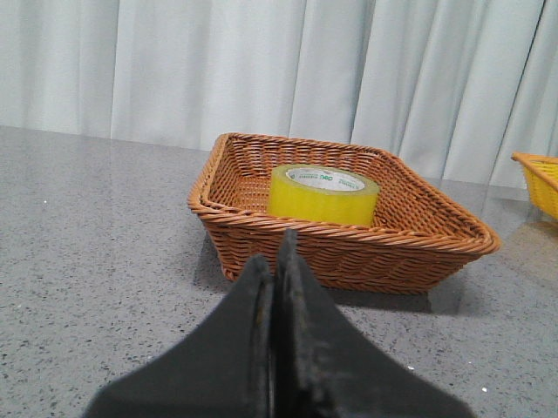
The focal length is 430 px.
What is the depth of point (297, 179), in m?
0.467
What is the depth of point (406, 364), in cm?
27.4
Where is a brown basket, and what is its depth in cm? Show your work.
Pixel: (423, 237)
Edge pixels: (188, 202), (490, 228)
Size in pixels = √((490 − 188)² + (228 − 202)²) = 303 px
Real size ≈ 24.1 cm
Distance from the camera = focal length × real size / size in pixels = 430 × 24.1 / 303 = 34.2 cm
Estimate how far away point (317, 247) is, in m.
0.314
